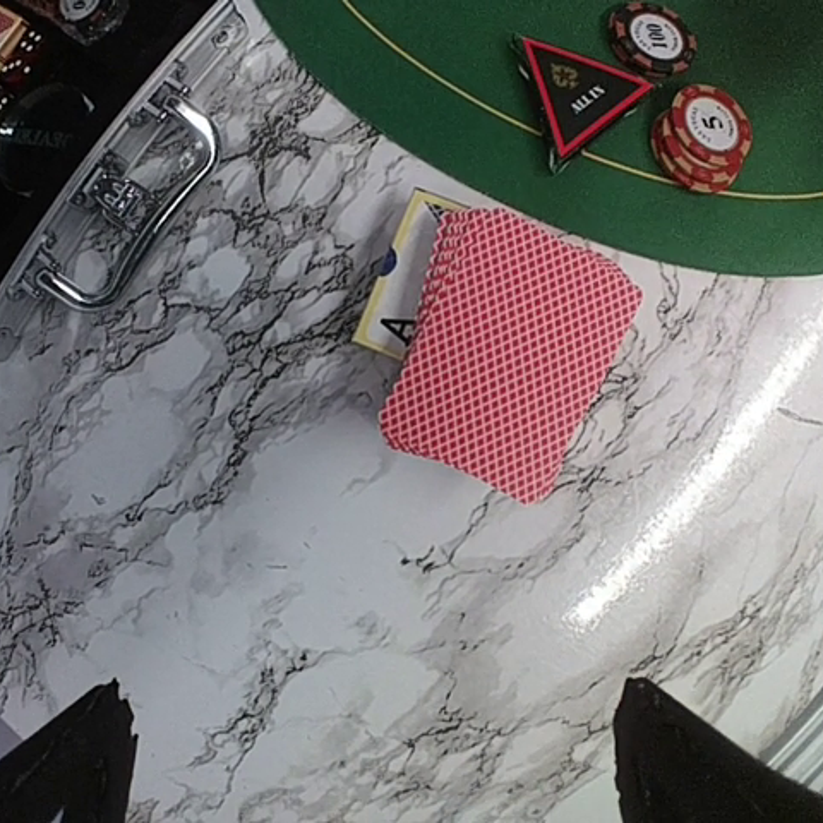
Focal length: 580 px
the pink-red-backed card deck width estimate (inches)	2.7
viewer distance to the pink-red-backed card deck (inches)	7.6
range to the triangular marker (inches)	8.1
